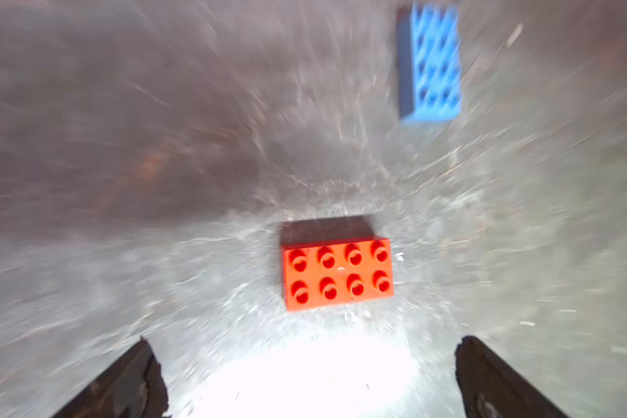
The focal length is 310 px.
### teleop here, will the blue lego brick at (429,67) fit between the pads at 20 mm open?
No

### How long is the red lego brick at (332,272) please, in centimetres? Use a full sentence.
Judging from the image, the red lego brick at (332,272) is about 6.5 cm long.

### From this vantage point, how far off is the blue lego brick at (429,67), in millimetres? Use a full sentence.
The range from the camera to the blue lego brick at (429,67) is 195 mm.

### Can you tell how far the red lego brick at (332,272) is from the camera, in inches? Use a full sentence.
Measured from the camera, the red lego brick at (332,272) is 6.9 in away.

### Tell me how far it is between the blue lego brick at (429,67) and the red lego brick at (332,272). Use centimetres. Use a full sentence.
A string stretched from the blue lego brick at (429,67) to the red lego brick at (332,272) would measure 13.4 cm.

